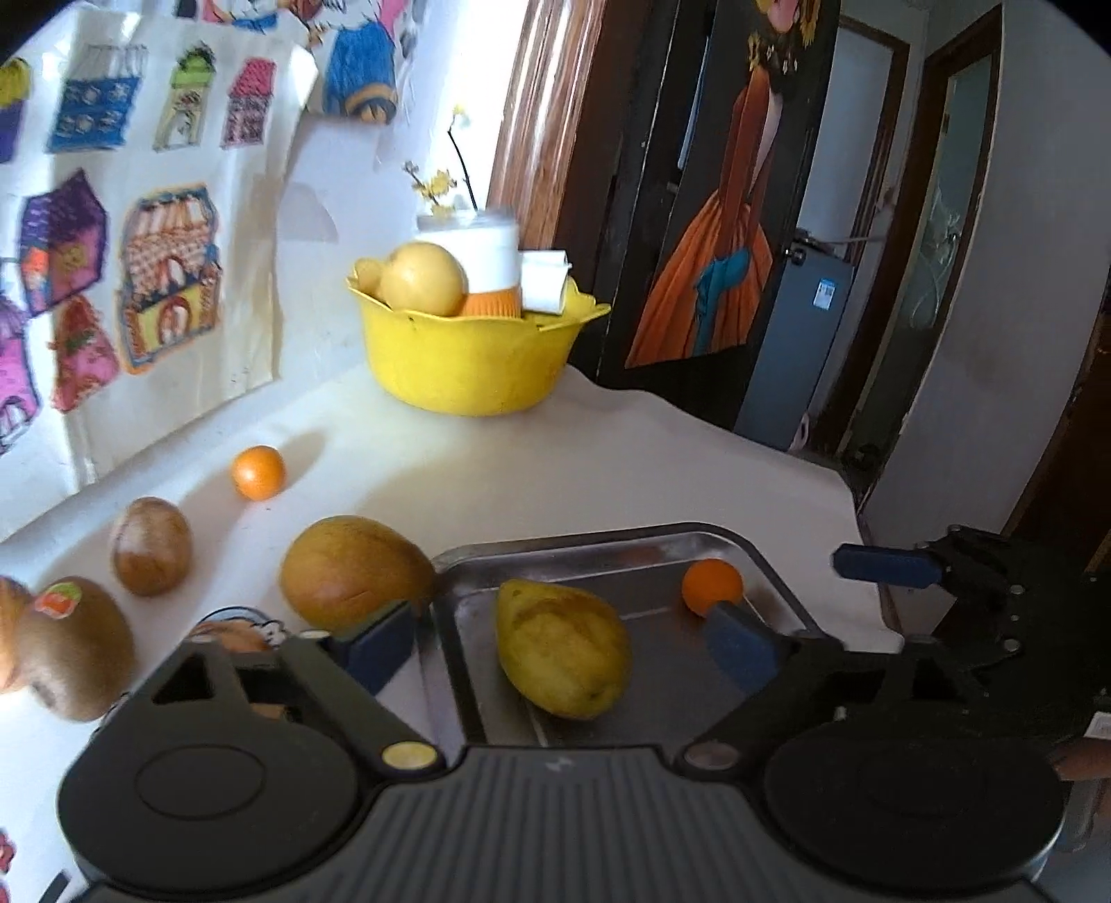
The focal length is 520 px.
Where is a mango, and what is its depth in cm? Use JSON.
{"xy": [564, 650], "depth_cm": 18.2}
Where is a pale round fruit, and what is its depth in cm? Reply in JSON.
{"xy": [423, 282], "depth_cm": 30.5}
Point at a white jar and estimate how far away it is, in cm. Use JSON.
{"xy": [486, 253], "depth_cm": 34.6}
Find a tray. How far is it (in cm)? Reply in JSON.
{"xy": [591, 550], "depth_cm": 28.5}
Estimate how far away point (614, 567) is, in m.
0.288
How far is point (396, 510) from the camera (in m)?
0.299
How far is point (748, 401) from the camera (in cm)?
176.6
